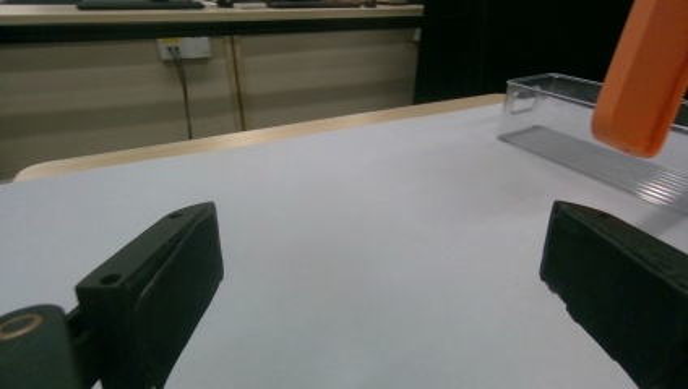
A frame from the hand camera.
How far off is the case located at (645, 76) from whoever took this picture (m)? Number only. 0.21
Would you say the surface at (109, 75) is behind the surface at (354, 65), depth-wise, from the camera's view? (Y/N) N
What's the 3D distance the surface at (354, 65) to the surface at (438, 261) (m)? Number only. 1.60
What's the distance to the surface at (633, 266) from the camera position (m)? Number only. 0.07
